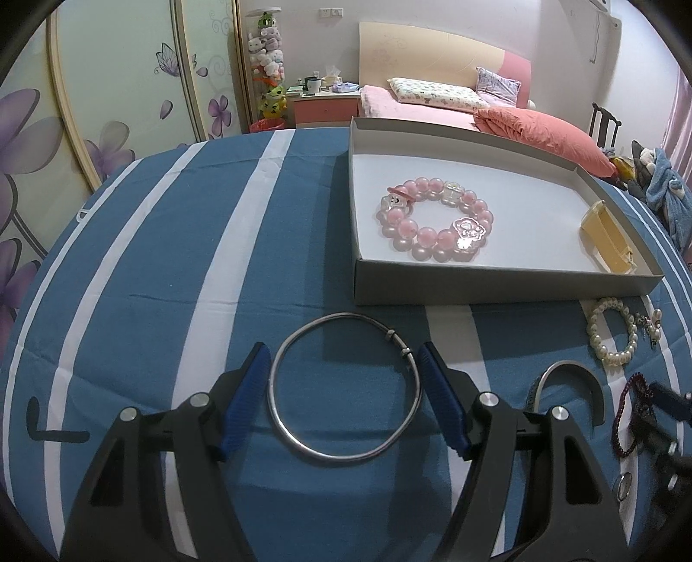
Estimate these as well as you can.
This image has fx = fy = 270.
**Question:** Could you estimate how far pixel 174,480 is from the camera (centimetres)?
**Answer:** 8

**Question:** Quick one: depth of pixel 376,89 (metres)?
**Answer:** 1.53

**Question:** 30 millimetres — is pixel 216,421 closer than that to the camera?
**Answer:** no

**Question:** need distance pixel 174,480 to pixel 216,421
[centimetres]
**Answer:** 7

